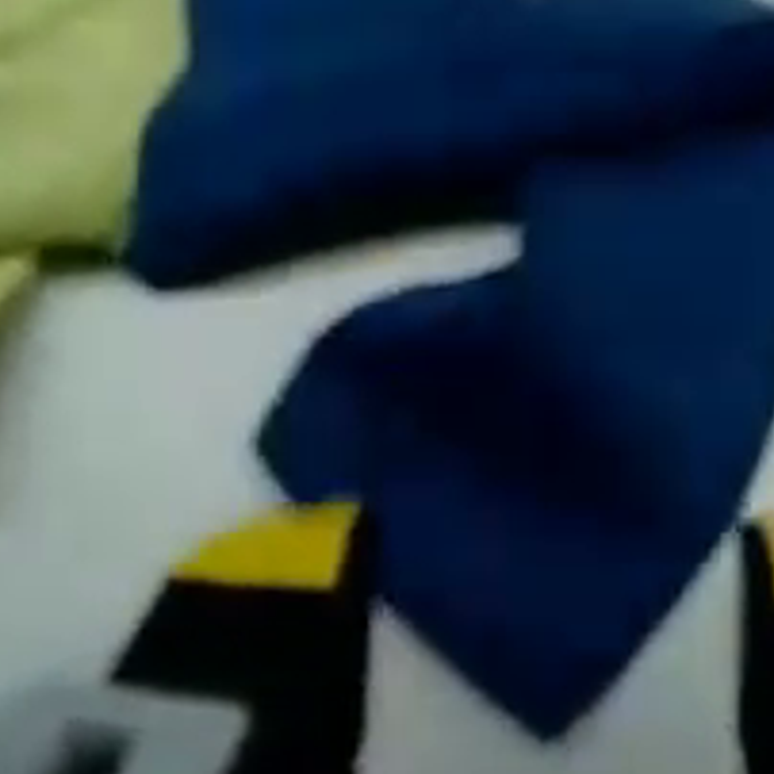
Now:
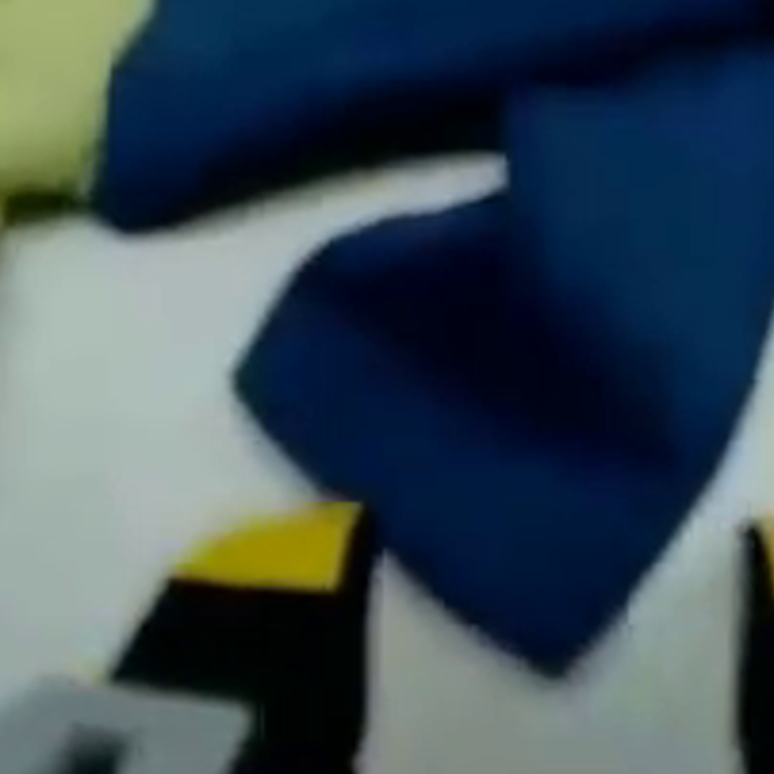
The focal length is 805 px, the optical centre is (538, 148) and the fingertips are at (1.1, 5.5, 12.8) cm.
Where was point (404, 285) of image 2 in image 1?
[421, 358]
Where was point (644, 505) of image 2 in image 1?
[652, 571]
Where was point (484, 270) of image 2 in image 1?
[500, 344]
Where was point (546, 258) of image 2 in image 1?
[562, 332]
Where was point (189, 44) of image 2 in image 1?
[221, 102]
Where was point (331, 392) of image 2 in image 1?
[347, 458]
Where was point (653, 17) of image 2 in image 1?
[676, 92]
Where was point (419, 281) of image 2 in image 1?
[436, 354]
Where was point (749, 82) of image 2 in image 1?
[769, 155]
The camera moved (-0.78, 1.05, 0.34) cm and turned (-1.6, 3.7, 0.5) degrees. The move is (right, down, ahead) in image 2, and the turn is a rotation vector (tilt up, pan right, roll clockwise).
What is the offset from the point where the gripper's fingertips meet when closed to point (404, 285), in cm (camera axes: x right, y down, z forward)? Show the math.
Same point in image 1: (421, 358)
Lens distortion: small
Without the rotation = (421, 358) rotated by (1.6, -3.7, -0.5) degrees = (370, 338)
Shift in y = 338 - 285 = 53 px
Pixels from centre = 338 - 148 = 190 px
Depth = (focal length * move down - pixels from centre * move ahead) / shift = (805 * 1.05 - 190 * 0.34) / 53 = (845.25 - 64.6) / 53 = 780.65 / 53 = 14.7 cm
Right of the camera = (x - centre x) * depth / focal length = (404 - 538) * 14.7 / 805 = -2.4 cm
Down from the camera = (y - centre y) * depth / focal length = (285 - 148) * 14.7 / 805 = 2.5 cm
From the fingertips = (right, down, depth) - fingertips = (-2.4, 2.5, 14.7) - (1.1, 5.5, 12.8) = (-3.5, -3.0, 1.9) cm
Would the fingertips close on that exact spot? no
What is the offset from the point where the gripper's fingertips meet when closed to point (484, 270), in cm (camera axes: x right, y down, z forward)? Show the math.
Same point in image 1: (500, 344)
Lens distortion: small
Without the rotation = (500, 344) rotated by (1.6, -3.7, -0.5) degrees = (450, 322)
Shift in y = 322 - 270 = 52 px
Pixels from centre = 322 - 148 = 174 px
Depth = (focal length * move down - pixels from centre * move ahead) / shift = (805 * 1.05 - 174 * 0.34) / 52 = (845.25 - 59.16) / 52 = 786.09 / 52 = 15.1 cm
Right of the camera = (x - centre x) * depth / focal length = (484 - 538) * 15.1 / 805 = -1.0 cm
Down from the camera = (y - centre y) * depth / focal length = (270 - 148) * 15.1 / 805 = 2.3 cm
From the fingertips = (right, down, depth) - fingertips = (-1.0, 2.3, 15.1) - (1.1, 5.5, 12.8) = (-2.1, -3.2, 2.3) cm
Would the fingertips close on that exact spot? no
